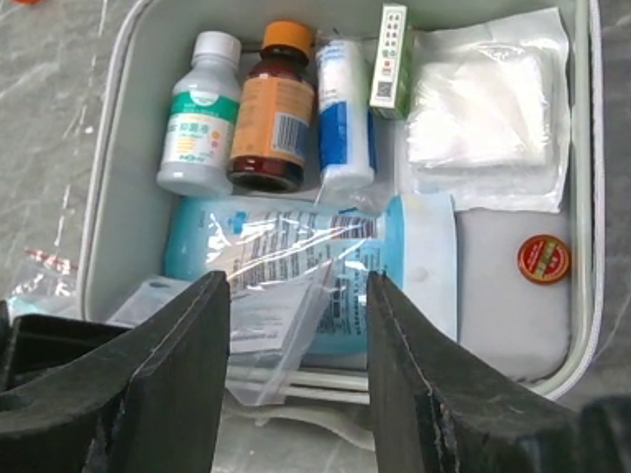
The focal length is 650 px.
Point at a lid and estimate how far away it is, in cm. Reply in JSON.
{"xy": [212, 45], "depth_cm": 39.8}
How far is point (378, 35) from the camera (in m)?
0.39
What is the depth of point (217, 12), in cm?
39.0
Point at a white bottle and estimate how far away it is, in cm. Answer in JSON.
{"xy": [204, 99], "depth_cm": 38.3}
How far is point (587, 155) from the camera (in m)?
0.28
